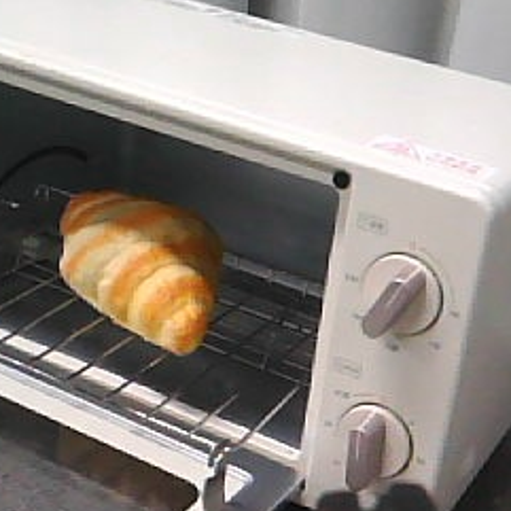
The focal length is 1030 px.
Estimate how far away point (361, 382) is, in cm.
47.9
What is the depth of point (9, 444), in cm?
55.7
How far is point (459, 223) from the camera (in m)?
0.44
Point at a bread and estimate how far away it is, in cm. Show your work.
Pixel: (143, 259)
Endpoints: (119, 323), (155, 203)
Size in the image = sqrt((155 - 119)**2 + (323 - 203)**2) = 125 px
Real size ~ 6.9 cm
Distance = focal length * real size / size in the image = 1030 * 6.9 / 125 = 56.9 cm
